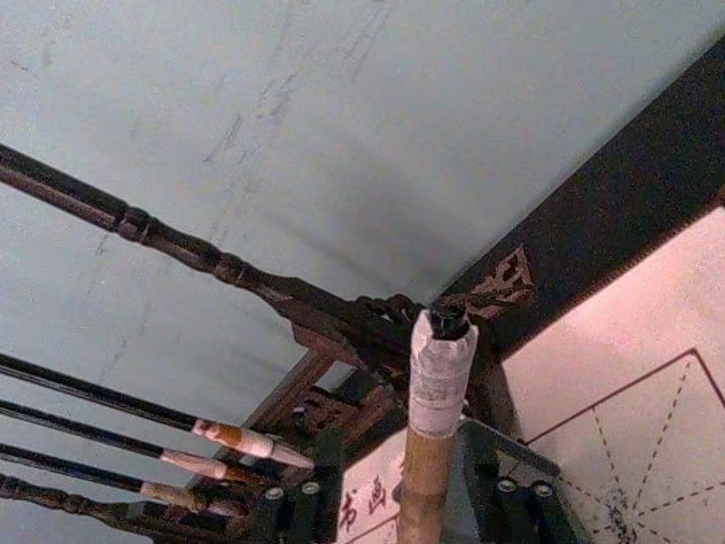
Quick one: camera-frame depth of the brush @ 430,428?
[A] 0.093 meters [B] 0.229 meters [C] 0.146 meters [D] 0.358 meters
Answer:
[C]
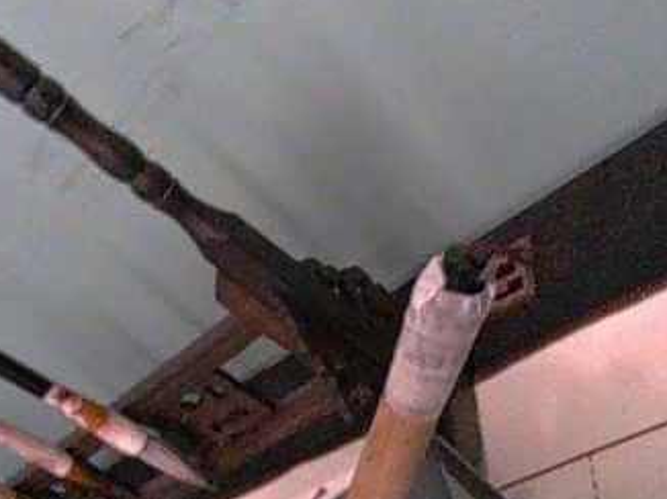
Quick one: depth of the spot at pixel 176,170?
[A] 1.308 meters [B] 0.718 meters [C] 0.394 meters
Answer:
[C]
